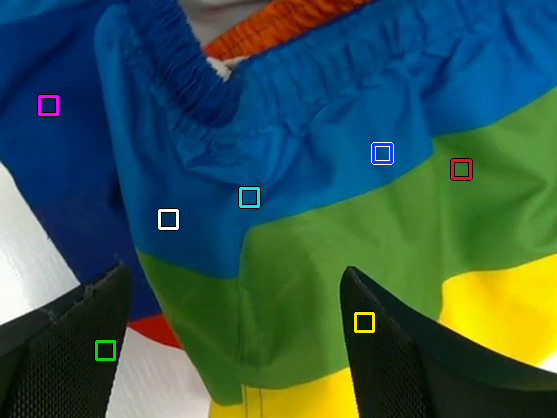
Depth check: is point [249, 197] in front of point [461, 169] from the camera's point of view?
yes
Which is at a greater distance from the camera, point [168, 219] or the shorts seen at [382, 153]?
shorts seen at [382, 153]
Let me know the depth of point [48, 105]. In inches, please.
7.5
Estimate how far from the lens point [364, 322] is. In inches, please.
4.6
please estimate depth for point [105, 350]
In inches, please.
4.8
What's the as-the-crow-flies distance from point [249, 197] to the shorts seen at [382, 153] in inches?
2.2
